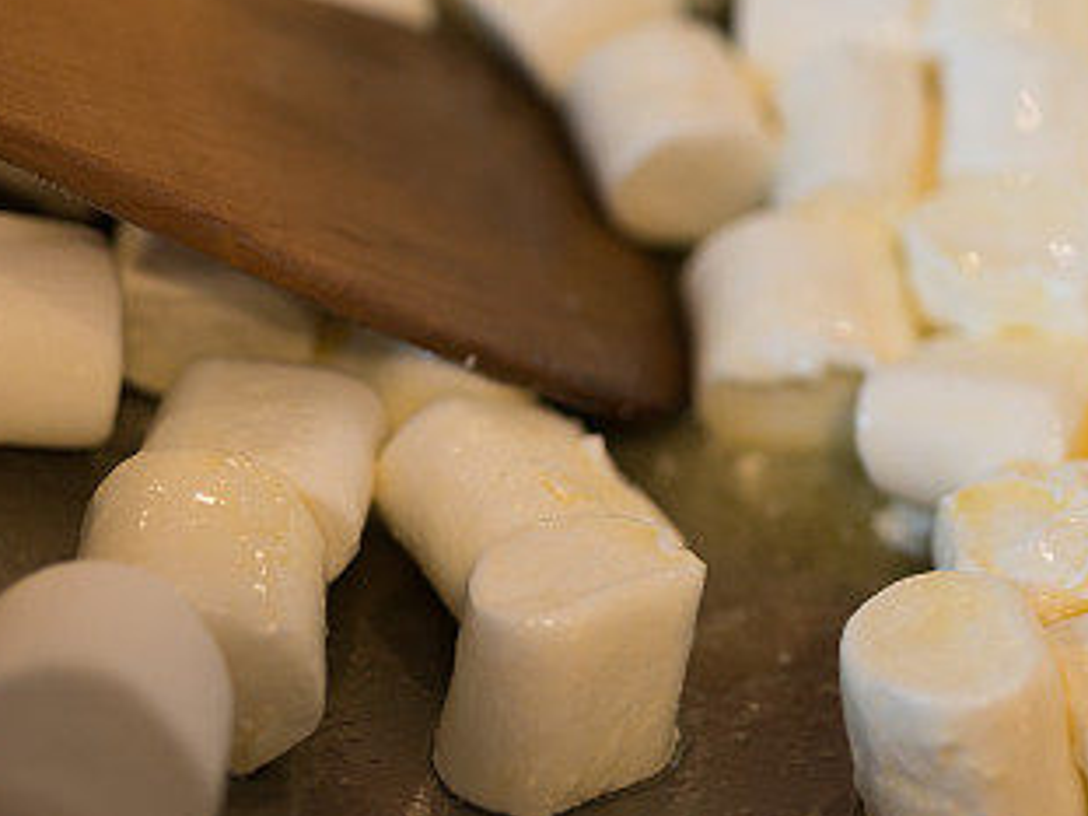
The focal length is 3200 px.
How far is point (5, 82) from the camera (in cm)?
27.9
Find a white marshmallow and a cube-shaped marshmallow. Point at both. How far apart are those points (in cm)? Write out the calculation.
White marshmallow: pixel (85, 723), depth ≈ 24.5 cm
Cube-shaped marshmallow: pixel (229, 579), depth ≈ 27.3 cm
Gap in the image plane ≈ 1.0 cm
Depth gap = 27.3 − 24.5 = 2.8 cm
Total distance = √(gap in the image plane² + depth gap²) = √(1.0² + 2.8²) = 3.0 cm
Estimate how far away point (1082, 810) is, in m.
0.27
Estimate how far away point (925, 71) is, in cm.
34.6
